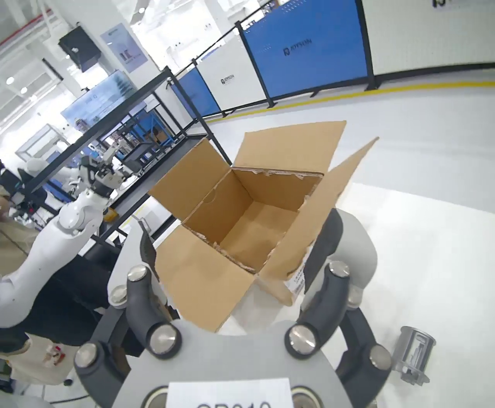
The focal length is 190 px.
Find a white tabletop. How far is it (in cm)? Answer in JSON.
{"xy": [425, 251], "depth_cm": 32.4}
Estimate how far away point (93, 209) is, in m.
0.565
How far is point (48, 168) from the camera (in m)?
0.648
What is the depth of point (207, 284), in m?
0.322
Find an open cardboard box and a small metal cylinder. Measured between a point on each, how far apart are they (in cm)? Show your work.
Open cardboard box: at (201, 278), depth ≈ 33.7 cm
Small metal cylinder: at (413, 355), depth ≈ 22.7 cm
Difference in the image plane ≈ 30.9 cm
Depth difference = 33.7 - 22.7 = 11.0 cm
Distance = sqrt(difference in the image plane^2 + depth difference^2) = sqrt(30.9^2 + 11.0^2) = 32.8 cm
